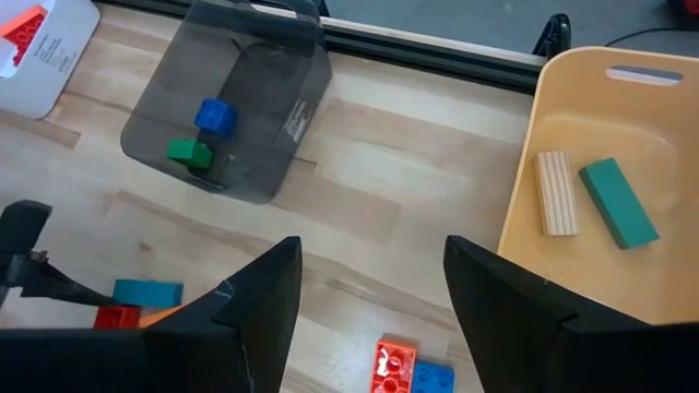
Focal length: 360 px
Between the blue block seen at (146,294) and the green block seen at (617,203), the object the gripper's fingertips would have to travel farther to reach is the blue block.
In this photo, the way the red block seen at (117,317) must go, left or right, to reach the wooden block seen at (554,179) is right.
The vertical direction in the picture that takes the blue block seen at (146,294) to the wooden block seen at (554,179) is up.
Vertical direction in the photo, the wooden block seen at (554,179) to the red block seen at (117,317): down.
